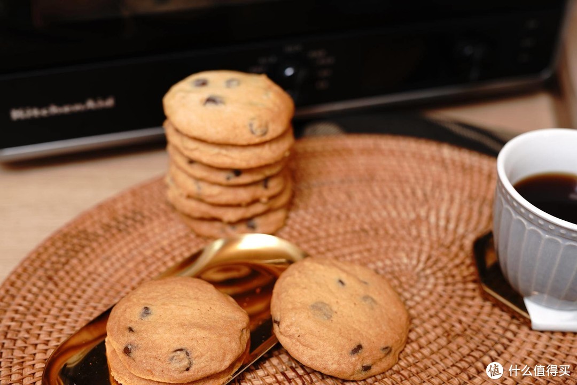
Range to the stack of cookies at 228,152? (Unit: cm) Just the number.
43.6
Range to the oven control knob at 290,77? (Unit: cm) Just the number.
52.4
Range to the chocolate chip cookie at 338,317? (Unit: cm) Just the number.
40.3
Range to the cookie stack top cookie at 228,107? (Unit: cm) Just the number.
43.8
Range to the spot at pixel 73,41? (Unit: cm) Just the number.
48.5
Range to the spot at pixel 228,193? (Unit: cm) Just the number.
45.4
